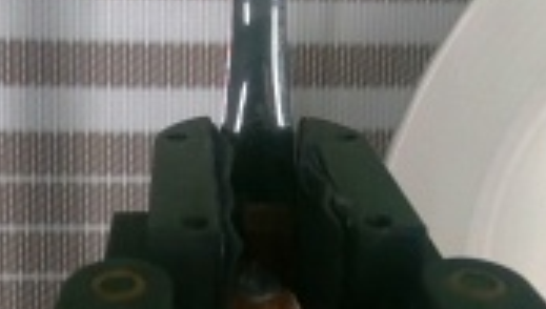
Q1. Camera-to-point at (342,83) range?
A1. 183 millimeters

Q2. Camera-to-point at (291,291) range?
A2. 93 millimeters

Q3. Camera-to-point at (348,96) range?
A3. 184 millimeters

Q4. Camera-to-point at (456,146) range?
A4. 161 millimeters

Q5. Camera-to-point at (402,86) range?
A5. 187 millimeters

Q6. Camera-to-point at (58,225) range?
A6. 170 millimeters

